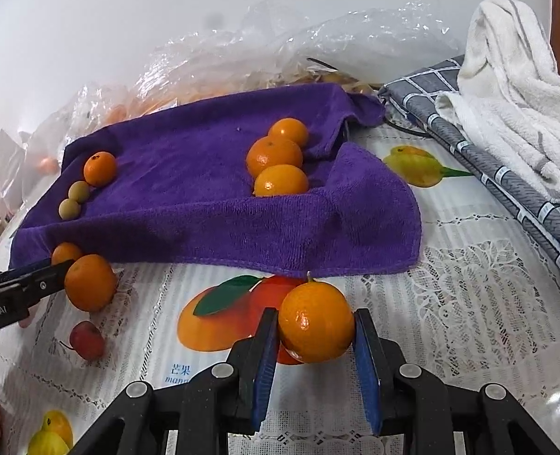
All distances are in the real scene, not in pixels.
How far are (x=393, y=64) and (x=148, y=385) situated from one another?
380mm

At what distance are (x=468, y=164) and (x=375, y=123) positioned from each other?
4.44 inches

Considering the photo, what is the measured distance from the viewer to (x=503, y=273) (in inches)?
4.94

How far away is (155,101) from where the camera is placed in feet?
1.159

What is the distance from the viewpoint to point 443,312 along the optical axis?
12.1cm

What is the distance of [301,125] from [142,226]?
0.145 metres

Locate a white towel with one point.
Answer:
(543, 113)

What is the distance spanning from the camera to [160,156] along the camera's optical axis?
300 mm

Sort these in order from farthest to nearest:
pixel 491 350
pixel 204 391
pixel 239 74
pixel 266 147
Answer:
1. pixel 239 74
2. pixel 266 147
3. pixel 491 350
4. pixel 204 391

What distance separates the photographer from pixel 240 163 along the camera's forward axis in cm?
24.7

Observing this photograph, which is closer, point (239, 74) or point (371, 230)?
point (371, 230)

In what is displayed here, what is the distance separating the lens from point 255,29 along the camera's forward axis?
30.1cm

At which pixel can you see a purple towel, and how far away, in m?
(199,206), 0.159 m

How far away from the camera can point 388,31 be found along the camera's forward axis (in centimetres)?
24.2

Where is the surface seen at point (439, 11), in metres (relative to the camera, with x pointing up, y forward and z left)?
(0.260, 0.226, -0.174)

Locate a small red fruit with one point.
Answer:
(87,340)

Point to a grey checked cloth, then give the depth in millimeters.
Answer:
[557, 225], 110 millimeters

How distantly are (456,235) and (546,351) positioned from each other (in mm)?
92

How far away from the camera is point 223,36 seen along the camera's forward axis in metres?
0.322

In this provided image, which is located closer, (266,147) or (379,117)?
(266,147)

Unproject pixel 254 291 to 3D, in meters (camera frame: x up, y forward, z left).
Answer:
(-0.035, 0.155, 0.014)
